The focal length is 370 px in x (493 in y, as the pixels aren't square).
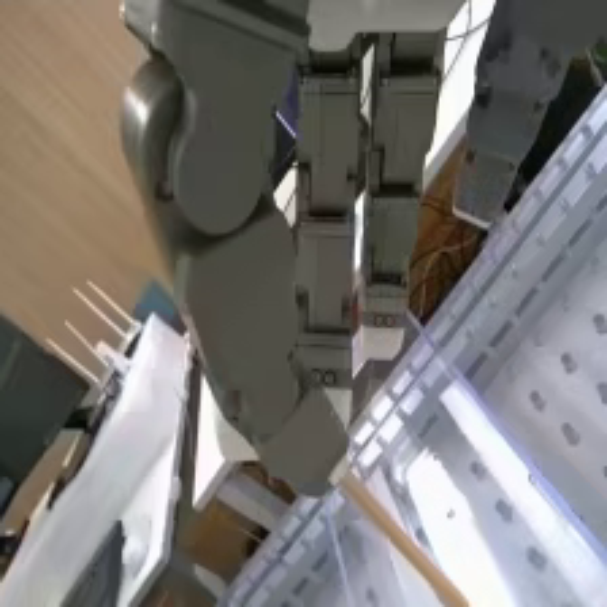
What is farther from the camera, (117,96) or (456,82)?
(117,96)

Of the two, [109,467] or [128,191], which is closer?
[109,467]

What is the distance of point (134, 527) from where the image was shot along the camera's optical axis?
0.791m

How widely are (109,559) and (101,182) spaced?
213.0cm

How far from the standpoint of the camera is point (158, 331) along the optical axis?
1.195 meters

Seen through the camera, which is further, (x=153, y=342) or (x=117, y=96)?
(x=117, y=96)

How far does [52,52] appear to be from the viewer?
87.23 inches

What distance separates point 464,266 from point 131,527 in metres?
1.292

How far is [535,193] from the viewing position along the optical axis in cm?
30.5

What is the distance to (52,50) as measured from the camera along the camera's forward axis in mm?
2212

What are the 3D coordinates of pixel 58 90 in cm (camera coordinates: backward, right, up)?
(-226.9, -153.6, 98.2)

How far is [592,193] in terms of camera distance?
0.899 feet

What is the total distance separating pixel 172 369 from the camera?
1112 mm

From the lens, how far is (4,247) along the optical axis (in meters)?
2.462

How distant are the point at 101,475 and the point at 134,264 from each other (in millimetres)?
1947

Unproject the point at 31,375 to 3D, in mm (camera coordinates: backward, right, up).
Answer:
(-871, -654, -131)

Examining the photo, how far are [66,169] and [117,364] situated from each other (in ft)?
6.037

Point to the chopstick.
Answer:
[394, 535]
